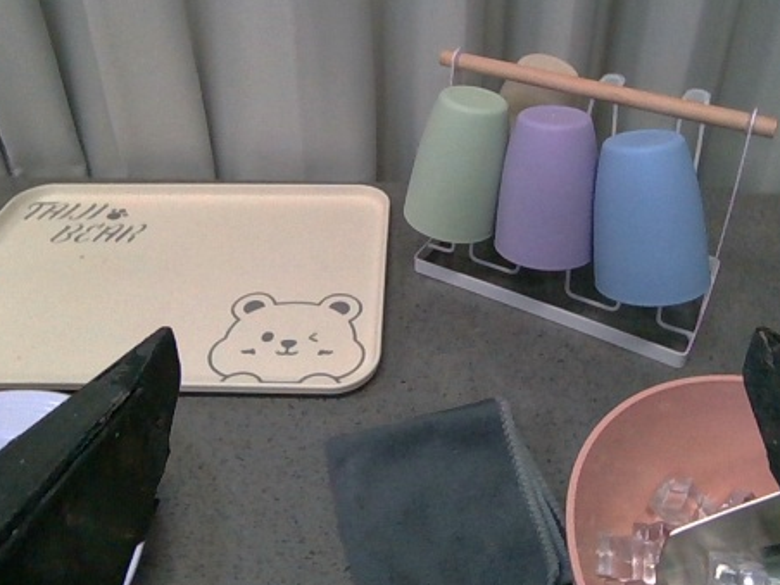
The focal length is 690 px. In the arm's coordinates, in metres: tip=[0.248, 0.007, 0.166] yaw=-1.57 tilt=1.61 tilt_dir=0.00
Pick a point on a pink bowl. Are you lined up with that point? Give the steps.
Pink bowl: at (692, 428)
Going straight down, the gripper lands: below the image
Error right in the image ≈ 0.142 m
Error up in the image ≈ 0.181 m
Image right, in the arm's axes = (cos(yaw), sin(yaw)) = (cos(-1.57), sin(-1.57)) = (0.001, -1.000)
Image up, in the arm's axes = (-sin(yaw), cos(yaw)) = (1.000, 0.001)
Move = error right × image right + error up × image up = 0.142 × (0.001, -1.000) + 0.181 × (1.000, 0.001) = (0.181, -0.142) m
Goal = tip + move = (0.248, 0.007) + (0.181, -0.142) = (0.429, -0.135) m
Distance to move = √(0.181² + (-0.142)²) = 0.230 m
Lined up (within 0.02 m)? 0.230 ≥ 0.02, so no
